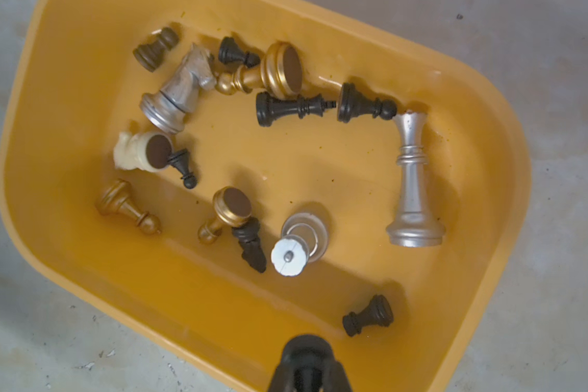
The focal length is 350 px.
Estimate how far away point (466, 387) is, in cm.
21.0
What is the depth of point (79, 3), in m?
0.186
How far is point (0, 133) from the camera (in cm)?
26.9
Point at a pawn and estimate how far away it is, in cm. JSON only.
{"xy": [376, 314], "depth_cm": 20.1}
